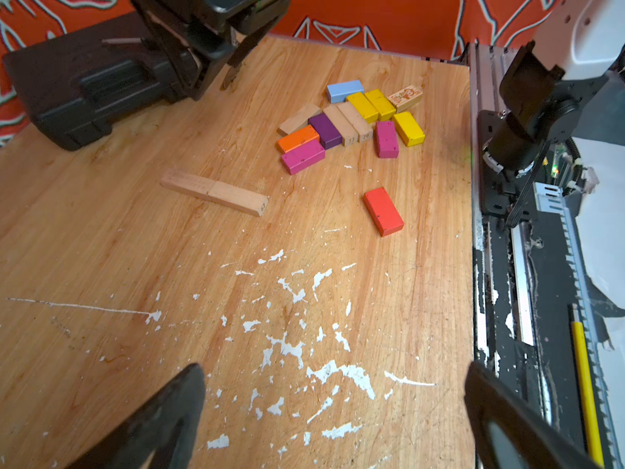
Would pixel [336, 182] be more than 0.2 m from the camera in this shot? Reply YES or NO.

YES.

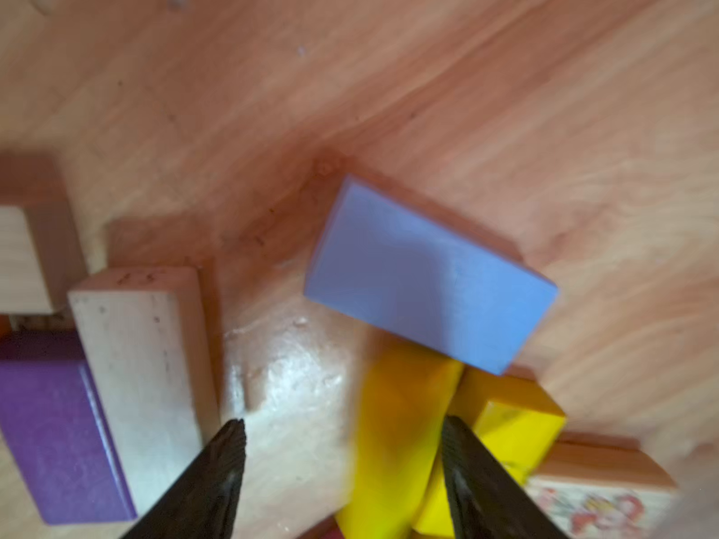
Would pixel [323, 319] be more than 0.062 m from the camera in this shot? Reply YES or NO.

YES.

